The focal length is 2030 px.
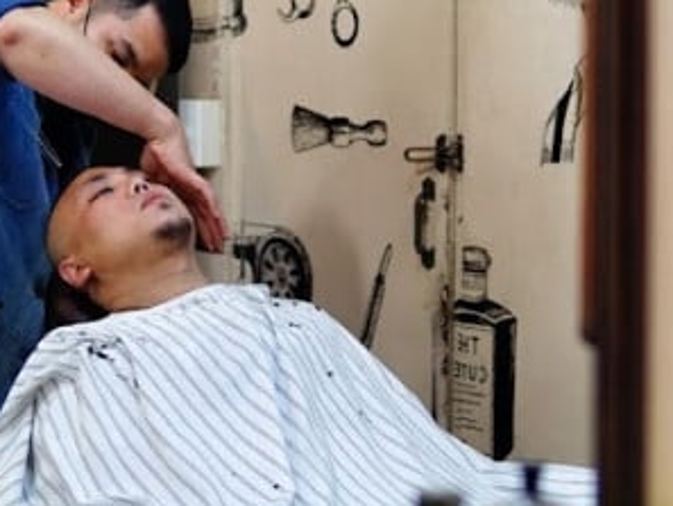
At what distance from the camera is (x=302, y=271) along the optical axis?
2993 mm

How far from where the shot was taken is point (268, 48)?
3157mm

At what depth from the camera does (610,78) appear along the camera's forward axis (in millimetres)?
1527

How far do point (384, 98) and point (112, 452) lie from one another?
0.69m

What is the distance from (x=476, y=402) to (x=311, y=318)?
0.29 metres

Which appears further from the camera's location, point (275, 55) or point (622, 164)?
point (275, 55)

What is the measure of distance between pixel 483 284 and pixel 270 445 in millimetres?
380

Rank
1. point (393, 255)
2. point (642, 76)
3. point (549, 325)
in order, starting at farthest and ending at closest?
point (393, 255), point (549, 325), point (642, 76)

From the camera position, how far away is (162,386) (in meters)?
2.51

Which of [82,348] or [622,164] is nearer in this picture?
[622,164]

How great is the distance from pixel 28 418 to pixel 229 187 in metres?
0.74

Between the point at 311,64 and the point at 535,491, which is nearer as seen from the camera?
the point at 535,491

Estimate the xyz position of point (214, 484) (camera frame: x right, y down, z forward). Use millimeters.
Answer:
(-141, 266, 2336)

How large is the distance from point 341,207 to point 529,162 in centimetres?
47

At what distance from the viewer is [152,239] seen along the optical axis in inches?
111

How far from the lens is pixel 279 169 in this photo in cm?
308

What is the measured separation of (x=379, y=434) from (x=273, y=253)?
1.97 ft

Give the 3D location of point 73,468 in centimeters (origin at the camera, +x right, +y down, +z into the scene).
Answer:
(-31, 25, 238)

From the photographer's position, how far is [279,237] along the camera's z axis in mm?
3039

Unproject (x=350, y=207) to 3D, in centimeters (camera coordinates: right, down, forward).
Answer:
(2, -7, 294)

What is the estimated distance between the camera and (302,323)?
273 centimetres

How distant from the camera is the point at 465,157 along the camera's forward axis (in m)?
2.72

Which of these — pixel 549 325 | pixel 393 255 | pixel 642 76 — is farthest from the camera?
pixel 393 255
